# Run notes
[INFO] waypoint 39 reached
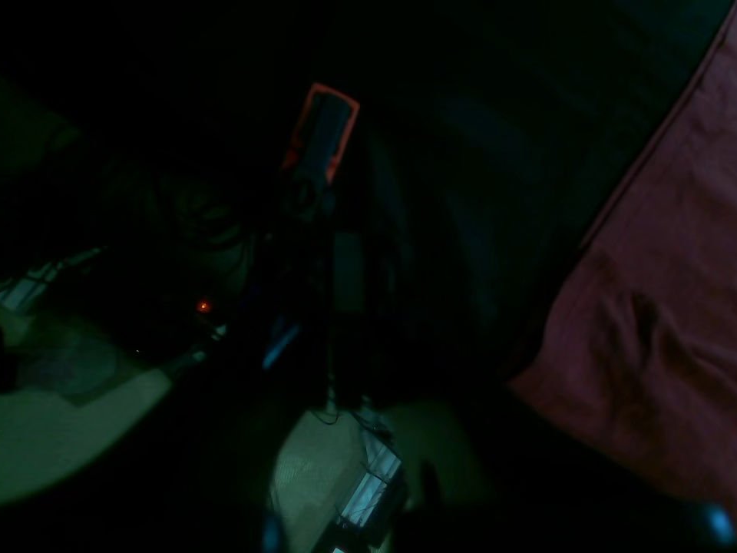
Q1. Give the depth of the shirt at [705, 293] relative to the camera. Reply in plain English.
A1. The camera is 29.4 centimetres from the shirt at [705, 293].

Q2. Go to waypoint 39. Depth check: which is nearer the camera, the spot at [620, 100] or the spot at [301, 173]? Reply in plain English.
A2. The spot at [301, 173] is nearer.

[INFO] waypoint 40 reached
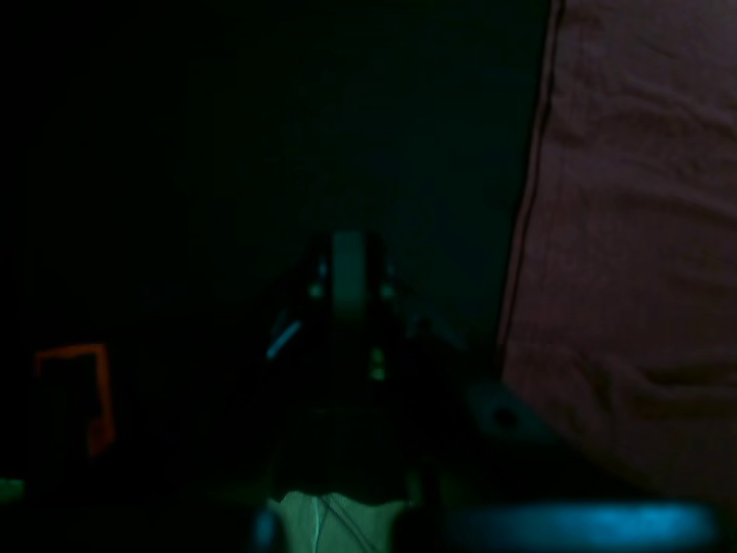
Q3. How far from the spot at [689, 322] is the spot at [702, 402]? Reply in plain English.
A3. Somewhere around 4.7 centimetres.

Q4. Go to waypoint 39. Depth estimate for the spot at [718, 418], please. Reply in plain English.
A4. Roughly 28.4 centimetres.

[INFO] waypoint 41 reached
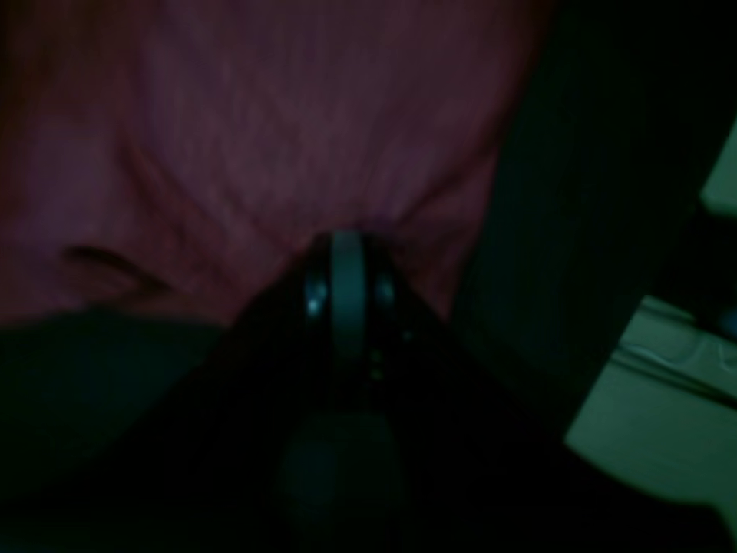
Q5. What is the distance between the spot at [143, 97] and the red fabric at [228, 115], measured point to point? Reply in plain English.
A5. I'd say 2.7 centimetres.

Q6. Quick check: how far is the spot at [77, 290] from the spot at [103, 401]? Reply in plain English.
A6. Close to 4.6 centimetres.

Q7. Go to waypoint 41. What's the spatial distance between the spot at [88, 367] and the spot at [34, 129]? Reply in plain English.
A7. The distance is about 8.4 centimetres.

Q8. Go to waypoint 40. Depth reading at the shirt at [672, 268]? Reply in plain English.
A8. Its depth is about 26.5 centimetres.

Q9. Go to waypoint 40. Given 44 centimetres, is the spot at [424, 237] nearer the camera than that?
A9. yes

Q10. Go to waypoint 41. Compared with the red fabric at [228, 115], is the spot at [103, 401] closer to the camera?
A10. no

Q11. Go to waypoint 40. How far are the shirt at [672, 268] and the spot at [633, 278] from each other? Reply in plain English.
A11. About 3.0 centimetres apart.

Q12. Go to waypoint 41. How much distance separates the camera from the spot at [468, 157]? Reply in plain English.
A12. Somewhere near 14.0 centimetres.

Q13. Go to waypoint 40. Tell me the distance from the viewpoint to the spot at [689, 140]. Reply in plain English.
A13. The camera is 27.6 centimetres from the spot at [689, 140].

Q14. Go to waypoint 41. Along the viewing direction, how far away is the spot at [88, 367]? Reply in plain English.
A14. About 14.9 centimetres from the camera.

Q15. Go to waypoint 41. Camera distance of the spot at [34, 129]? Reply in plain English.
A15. 12.7 centimetres from the camera.

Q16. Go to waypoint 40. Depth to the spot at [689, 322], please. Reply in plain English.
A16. The spot at [689, 322] sits about 26.2 centimetres away.

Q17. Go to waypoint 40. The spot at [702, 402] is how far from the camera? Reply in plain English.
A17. About 25.6 centimetres from the camera.

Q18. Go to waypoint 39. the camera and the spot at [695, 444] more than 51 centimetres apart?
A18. no

